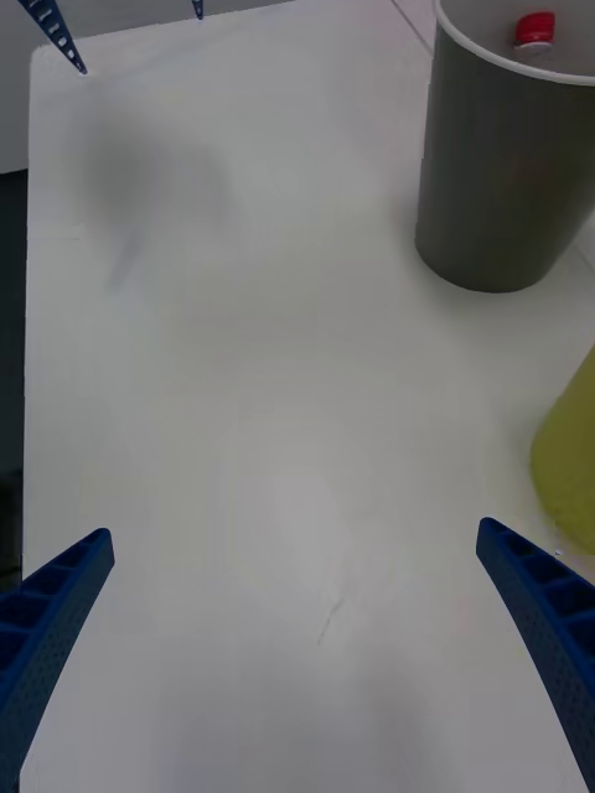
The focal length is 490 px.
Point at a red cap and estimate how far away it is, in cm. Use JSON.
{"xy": [534, 27], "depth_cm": 41.9}
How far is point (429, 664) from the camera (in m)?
0.352
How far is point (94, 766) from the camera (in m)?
0.321
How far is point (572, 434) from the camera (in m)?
0.347
